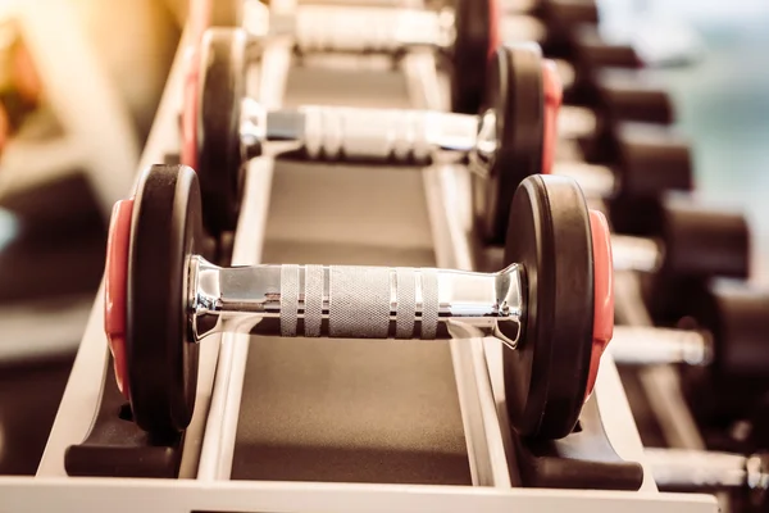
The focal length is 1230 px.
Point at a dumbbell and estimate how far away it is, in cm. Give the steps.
Position in the image: (359, 300)
Edge pixels: (105, 296), (613, 304)
Size in the image = √((613 − 105)² + (304 − 296)²) = 508 px
Actual size ≈ 25.1 cm
Depth = focal length × actual size ÷ size in the image = 1230 × 25.1 ÷ 508 = 60.8 cm
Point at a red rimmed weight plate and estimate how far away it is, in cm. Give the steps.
Position in the image: (551, 305)
Edge pixels: (549, 436), (554, 177)
Size in the image = √((554 − 549)² + (436 − 177)²) = 259 px
Actual size ≈ 12.7 cm
Depth = focal length × actual size ÷ size in the image = 1230 × 12.7 ÷ 259 = 60.3 cm
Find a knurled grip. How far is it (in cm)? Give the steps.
Position in the image: (359, 302)
Edge pixels: (281, 298), (438, 304)
Size in the image = √((438 − 281)² + (304 − 298)²) = 157 px
Actual size ≈ 8.0 cm
Depth = focal length × actual size ÷ size in the image = 1230 × 8.0 ÷ 157 = 62.7 cm
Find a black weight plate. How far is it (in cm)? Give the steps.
Position in the image: (162, 299)
Edge pixels: (159, 432), (164, 166)
Size in the image = √((164 − 159)² + (432 − 166)²) = 266 px
Actual size ≈ 12.7 cm
Depth = focal length × actual size ÷ size in the image = 1230 × 12.7 ÷ 266 = 58.7 cm
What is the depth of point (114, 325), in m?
0.582
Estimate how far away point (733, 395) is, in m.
0.886
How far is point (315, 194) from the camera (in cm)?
91.1
